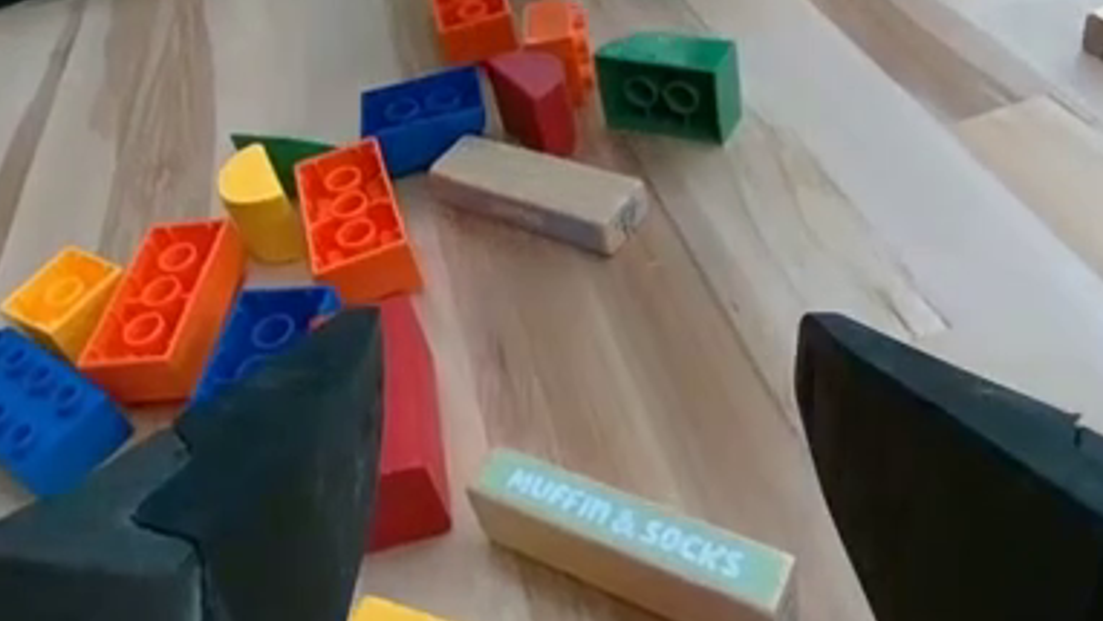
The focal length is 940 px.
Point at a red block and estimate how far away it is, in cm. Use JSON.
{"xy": [411, 489], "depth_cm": 22.8}
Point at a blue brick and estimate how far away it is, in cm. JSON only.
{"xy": [30, 411], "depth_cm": 27.9}
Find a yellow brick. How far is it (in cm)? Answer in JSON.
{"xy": [56, 301], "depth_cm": 31.8}
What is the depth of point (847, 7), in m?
0.385
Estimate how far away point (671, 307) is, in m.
0.283
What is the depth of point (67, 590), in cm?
4.4
